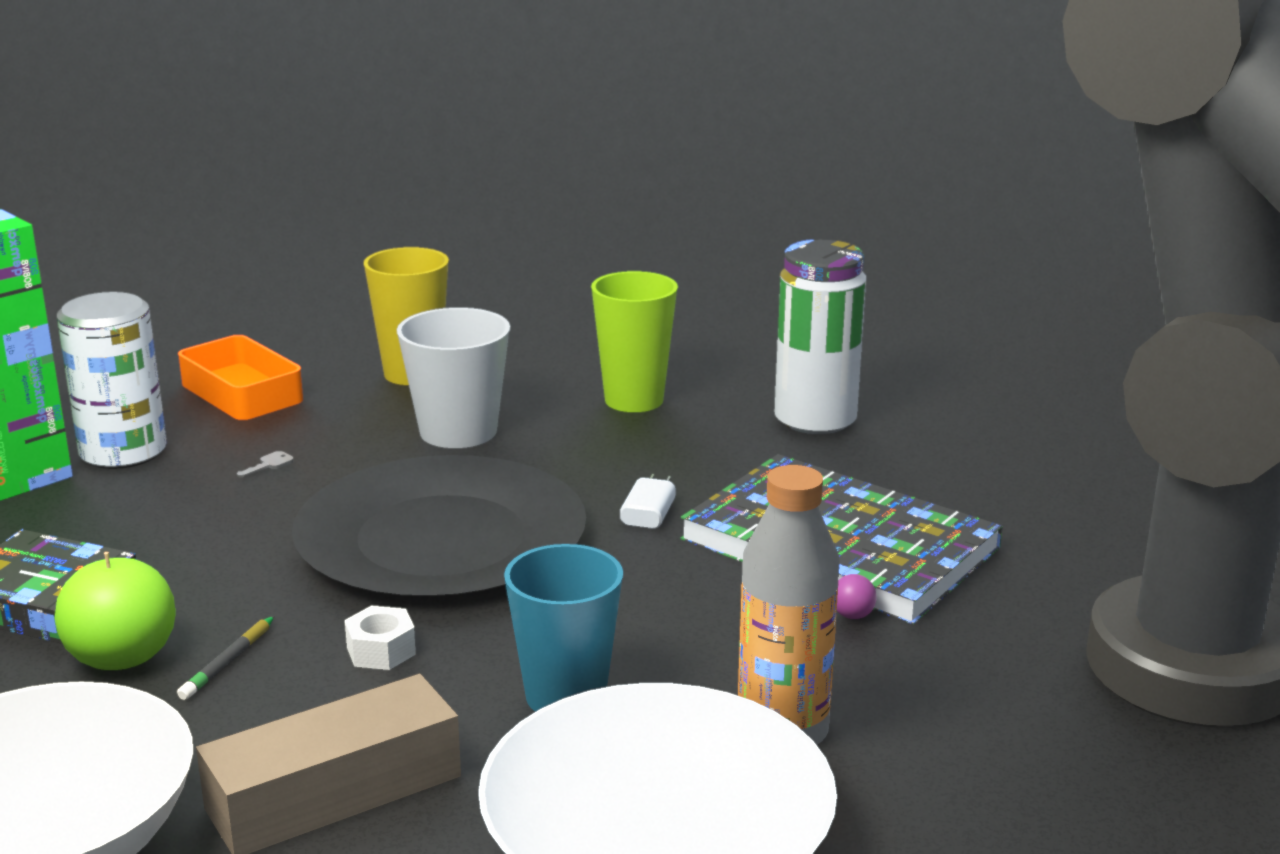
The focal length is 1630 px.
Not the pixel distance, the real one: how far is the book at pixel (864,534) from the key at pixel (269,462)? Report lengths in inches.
Approx. 18.1 inches.

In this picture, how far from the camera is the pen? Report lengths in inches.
Approx. 39.3 inches.

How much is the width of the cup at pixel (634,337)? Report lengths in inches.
Approx. 2.3 inches.

